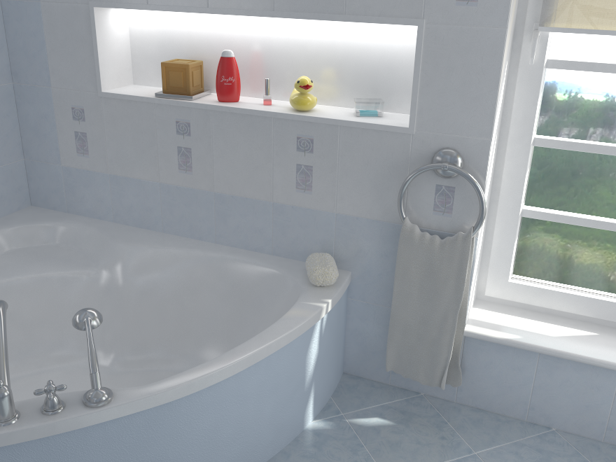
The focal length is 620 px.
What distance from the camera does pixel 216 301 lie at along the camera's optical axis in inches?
95.0

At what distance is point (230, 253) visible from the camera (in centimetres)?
242

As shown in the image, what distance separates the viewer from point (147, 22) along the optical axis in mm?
2492

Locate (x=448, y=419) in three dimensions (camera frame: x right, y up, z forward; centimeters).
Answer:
(50, -67, 222)

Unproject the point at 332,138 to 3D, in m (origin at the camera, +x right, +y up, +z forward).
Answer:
(0.08, 0.32, 2.14)

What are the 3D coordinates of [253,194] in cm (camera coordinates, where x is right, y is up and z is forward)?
(-21, 14, 235)

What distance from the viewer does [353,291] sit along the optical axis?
2.32m

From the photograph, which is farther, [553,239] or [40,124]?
[40,124]

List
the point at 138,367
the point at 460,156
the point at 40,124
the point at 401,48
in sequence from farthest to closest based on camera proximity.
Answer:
the point at 40,124, the point at 138,367, the point at 401,48, the point at 460,156

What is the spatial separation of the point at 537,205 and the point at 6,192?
7.14ft

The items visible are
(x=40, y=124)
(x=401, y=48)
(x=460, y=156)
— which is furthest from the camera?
(x=40, y=124)

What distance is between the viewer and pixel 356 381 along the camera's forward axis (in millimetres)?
2415

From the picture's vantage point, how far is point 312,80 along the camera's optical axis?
7.54 feet

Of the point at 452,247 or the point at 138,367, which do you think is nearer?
the point at 452,247

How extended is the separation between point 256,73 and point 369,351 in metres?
1.15

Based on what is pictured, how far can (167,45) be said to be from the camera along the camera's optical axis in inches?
98.1

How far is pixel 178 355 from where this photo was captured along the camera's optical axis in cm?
243

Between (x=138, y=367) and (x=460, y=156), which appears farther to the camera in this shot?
(x=138, y=367)

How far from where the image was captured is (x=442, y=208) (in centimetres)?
207

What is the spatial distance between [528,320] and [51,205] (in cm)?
207

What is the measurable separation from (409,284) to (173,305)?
93cm

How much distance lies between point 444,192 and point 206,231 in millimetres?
977

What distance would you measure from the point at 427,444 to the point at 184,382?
918 millimetres
